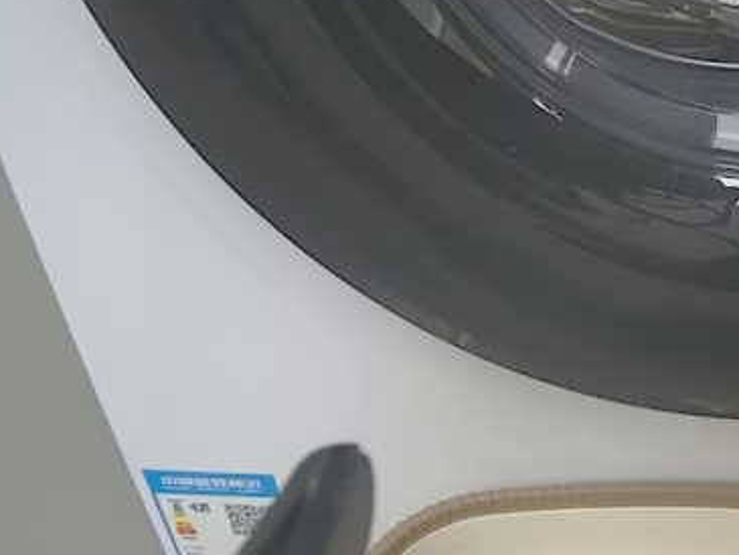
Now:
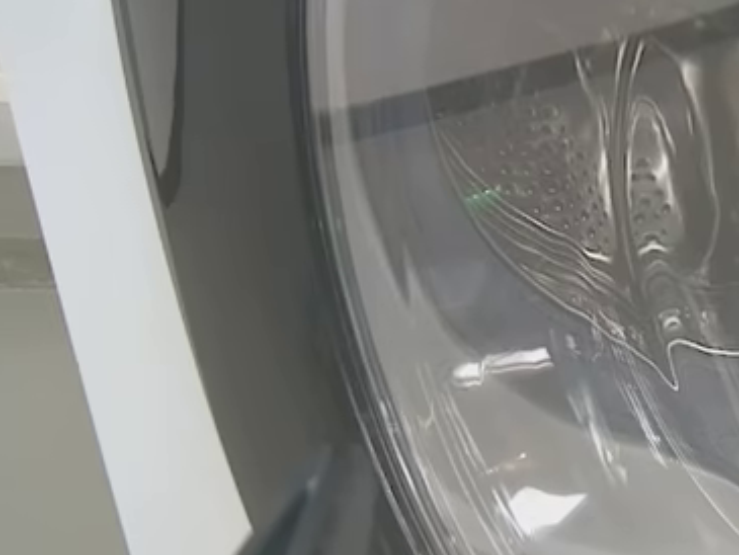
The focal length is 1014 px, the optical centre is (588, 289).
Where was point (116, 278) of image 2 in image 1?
out of view
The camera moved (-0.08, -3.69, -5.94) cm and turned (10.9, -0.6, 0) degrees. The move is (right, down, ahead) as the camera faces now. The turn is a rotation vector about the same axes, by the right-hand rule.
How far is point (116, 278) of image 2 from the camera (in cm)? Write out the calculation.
Match in image 1: out of view, so can't triangulate
Estimated depth ~ 41.8 cm
